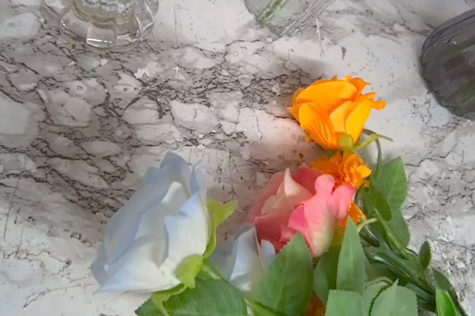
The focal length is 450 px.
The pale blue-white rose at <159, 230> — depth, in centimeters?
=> The camera is 20.6 cm from the pale blue-white rose at <159, 230>.
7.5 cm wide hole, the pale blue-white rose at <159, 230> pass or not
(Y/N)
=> Y.
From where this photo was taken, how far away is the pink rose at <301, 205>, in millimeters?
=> The pink rose at <301, 205> sits about 278 mm away.
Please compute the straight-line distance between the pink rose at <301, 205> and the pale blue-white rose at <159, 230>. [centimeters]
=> roughly 10.7 cm
